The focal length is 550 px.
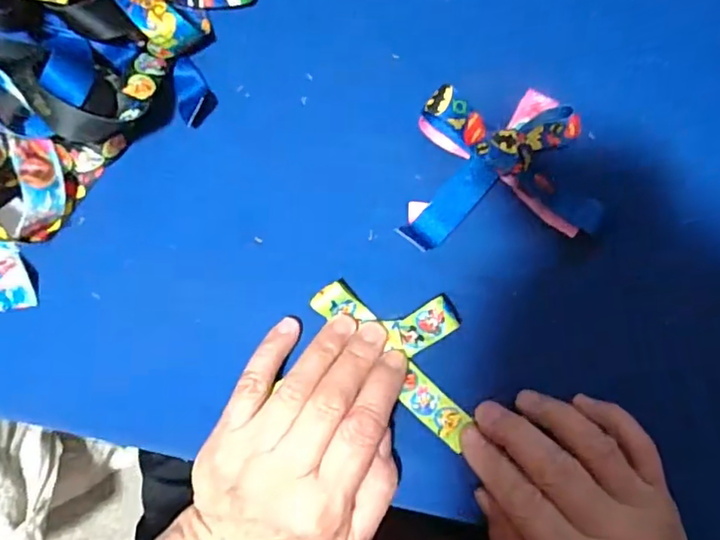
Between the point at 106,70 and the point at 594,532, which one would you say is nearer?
the point at 594,532

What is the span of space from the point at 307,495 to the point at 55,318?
173 mm

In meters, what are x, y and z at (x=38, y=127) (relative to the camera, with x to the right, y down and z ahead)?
(-0.165, -0.074, 0.305)

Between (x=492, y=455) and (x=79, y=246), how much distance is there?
258mm

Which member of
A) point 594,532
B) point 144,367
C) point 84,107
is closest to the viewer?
point 594,532

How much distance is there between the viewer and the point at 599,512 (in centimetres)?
26.6

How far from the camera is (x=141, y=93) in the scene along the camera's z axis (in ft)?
1.03

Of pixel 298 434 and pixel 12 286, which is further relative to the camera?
pixel 12 286

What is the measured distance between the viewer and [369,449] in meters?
0.28

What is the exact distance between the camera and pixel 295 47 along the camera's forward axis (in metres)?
0.34

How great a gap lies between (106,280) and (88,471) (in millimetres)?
729

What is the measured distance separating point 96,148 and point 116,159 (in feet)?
0.05

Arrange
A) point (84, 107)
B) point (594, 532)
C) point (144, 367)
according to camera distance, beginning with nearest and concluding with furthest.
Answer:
point (594, 532) → point (84, 107) → point (144, 367)

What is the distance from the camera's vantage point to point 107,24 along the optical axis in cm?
32.2

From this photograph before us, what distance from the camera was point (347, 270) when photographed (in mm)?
334

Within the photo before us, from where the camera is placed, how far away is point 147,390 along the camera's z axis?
1.075 ft

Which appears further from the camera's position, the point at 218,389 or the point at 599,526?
the point at 218,389

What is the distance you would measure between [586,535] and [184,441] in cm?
21.9

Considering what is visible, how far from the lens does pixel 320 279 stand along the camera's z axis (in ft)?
1.10

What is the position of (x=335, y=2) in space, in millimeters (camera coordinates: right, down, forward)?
(-14, -167, 345)

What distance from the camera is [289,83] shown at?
1.095ft

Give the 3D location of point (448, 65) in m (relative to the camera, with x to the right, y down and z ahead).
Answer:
(0.059, -0.134, 0.354)

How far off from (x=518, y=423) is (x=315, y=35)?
0.845ft
